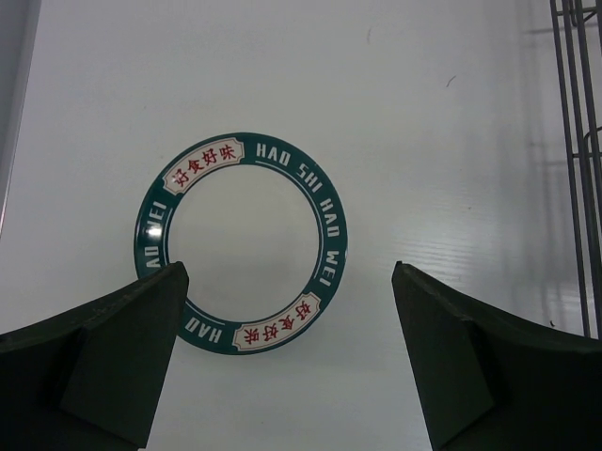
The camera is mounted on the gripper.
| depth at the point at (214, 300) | 31 centimeters |
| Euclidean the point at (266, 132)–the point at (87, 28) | 22 centimeters |
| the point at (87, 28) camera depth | 37 centimeters |
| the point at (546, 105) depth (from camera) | 29 centimeters |
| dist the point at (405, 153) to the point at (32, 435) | 29 centimeters |
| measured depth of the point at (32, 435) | 7 centimeters |
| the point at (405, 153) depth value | 30 centimeters |
